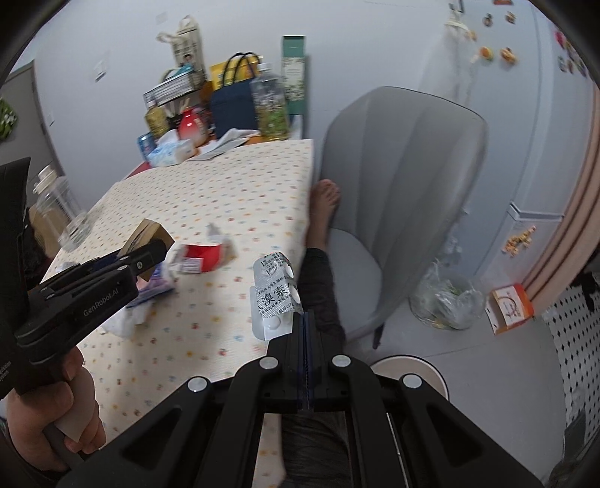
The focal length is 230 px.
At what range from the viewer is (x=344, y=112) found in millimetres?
553

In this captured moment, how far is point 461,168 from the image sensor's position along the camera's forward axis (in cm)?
28.3

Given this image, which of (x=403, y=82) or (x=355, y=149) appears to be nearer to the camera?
(x=355, y=149)

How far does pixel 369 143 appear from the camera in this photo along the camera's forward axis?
21.23 inches

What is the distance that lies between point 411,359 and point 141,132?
150.0 centimetres

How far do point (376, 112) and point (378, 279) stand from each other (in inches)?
17.88

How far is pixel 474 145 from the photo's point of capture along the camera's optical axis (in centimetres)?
26.7

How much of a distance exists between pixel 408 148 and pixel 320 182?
0.263m

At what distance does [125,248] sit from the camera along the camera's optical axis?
0.159 m

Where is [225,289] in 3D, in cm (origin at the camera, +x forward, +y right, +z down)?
(25.3, -8.4, 3.6)

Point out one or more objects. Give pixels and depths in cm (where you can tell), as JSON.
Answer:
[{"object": "clear trash bag", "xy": [446, 298]}, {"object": "grey chair", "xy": [398, 180], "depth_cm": 49.7}, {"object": "orange box", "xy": [510, 304]}, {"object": "silver pill blister pack", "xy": [276, 294], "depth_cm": 12.1}, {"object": "red torn packet", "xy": [203, 257], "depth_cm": 29.1}, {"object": "clear jug", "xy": [60, 206]}]

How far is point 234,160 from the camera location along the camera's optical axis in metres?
0.507

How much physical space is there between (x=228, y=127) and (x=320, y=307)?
1.968ft

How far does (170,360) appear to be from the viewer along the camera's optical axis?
7.66 inches

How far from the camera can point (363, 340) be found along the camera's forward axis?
0.908 m

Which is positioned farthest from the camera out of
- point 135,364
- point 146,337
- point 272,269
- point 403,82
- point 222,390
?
point 403,82

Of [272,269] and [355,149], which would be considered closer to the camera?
[272,269]

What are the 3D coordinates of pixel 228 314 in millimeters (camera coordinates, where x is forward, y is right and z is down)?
(229, -74, 60)
